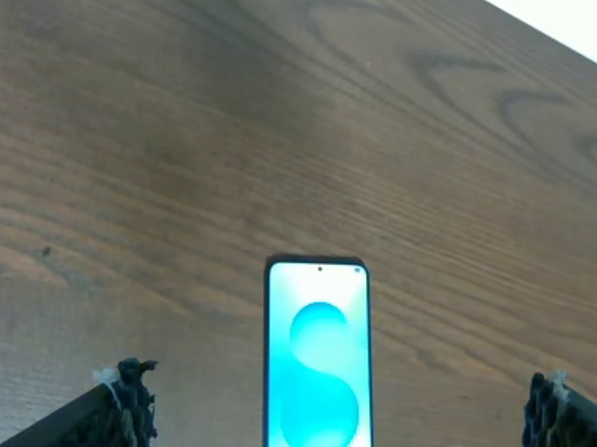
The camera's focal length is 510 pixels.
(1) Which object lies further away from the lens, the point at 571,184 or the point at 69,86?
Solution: The point at 571,184.
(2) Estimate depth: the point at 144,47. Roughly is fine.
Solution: Roughly 348 mm.
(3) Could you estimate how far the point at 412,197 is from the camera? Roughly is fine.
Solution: Roughly 397 mm.
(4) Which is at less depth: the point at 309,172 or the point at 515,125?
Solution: The point at 309,172.
